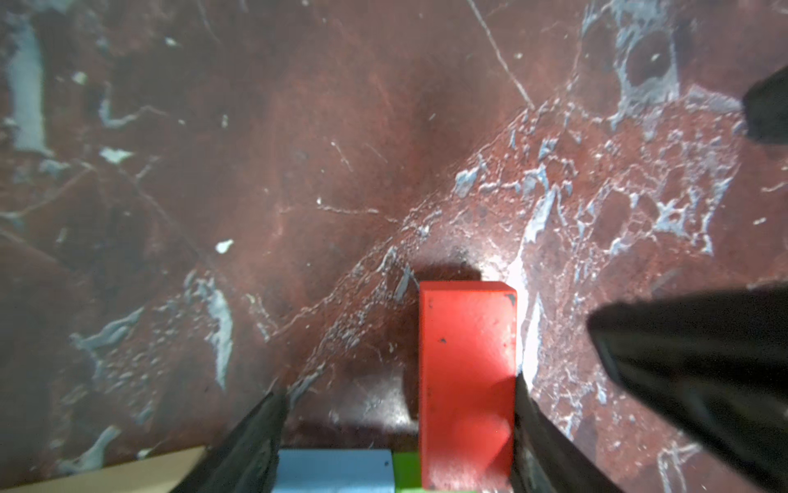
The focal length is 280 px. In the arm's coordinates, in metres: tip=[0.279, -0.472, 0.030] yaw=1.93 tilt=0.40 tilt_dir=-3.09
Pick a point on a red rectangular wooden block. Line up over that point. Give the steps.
Red rectangular wooden block: at (466, 363)
Going straight down, the gripper lands at: (390, 383)
Gap right in the image ≈ 0.021 m
Gap up in the image ≈ 0.018 m
Image right, in the arm's axes = (cos(yaw), sin(yaw)) = (cos(1.93), sin(1.93)) = (-0.352, 0.936)
Image up, in the arm's axes = (-sin(yaw), cos(yaw)) = (-0.936, -0.352)
Move = gap right × image right + gap up × image up = 0.021 × (-0.352, 0.936) + 0.018 × (-0.936, -0.352) = (-0.024, 0.013) m
New position = tip + move = (0.279, -0.472) + (-0.024, 0.013) = (0.255, -0.459) m
Length of the move = √((-0.024)² + 0.013²) = 0.027 m
Lined up to begin with (within 0.02 m)? 0.027 ≥ 0.02, so no
